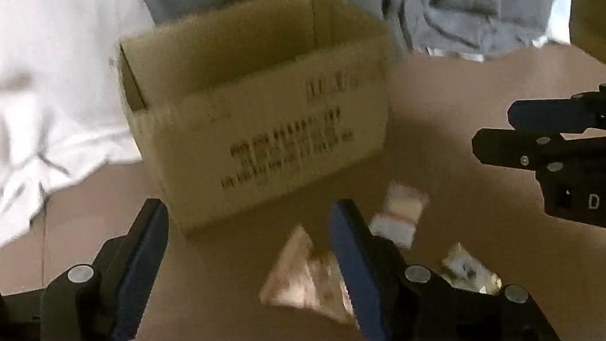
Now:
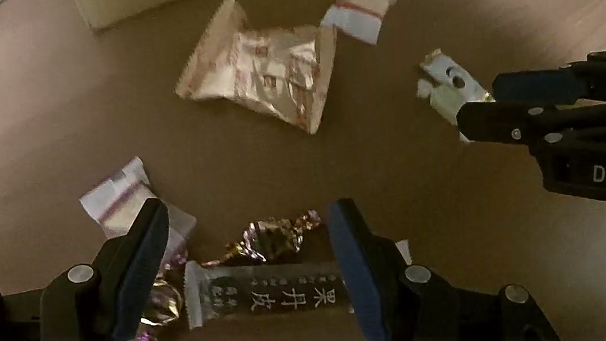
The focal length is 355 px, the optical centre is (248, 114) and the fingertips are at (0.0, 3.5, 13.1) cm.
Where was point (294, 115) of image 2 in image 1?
[346, 317]
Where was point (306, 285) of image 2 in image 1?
out of view
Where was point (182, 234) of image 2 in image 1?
out of view
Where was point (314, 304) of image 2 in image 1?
out of view
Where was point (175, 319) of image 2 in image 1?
out of view
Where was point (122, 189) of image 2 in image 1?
out of view
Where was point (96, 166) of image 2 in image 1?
out of view
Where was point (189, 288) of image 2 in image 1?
out of view
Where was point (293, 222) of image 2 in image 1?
out of view
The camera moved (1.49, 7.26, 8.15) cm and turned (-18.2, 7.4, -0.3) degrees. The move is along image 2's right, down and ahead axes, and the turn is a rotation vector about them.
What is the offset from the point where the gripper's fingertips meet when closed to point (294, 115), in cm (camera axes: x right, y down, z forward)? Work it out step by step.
In image 1: (346, 317)
Lens distortion: too large to triangulate
Depth: about 19.4 cm
Right of the camera = (x - centre x) * depth / focal length = (294 - 248) * 19.4 / 355 = 2.5 cm
Down from the camera = (y - centre y) * depth / focal length = (115 - 114) * 19.4 / 355 = 0.1 cm
Offset = (right, down, depth) - fingertips = (2.5, 0.1, 19.4) - (0.0, 3.5, 13.1) = (2.5, -3.4, 6.3) cm
Would closing now pinch that exact spot? no
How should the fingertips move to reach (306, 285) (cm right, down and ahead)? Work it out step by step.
In image 1: out of view, so can't triangulate
Depth: about 13.8 cm
Right of the camera: about 2.5 cm
Down from the camera: about 7.3 cm
Offset = (right, down, depth) - fingertips = (2.5, 7.3, 13.8) - (0.0, 3.5, 13.1) = (2.5, 3.8, 0.7) cm
Would closing now pinch that exact spot? no
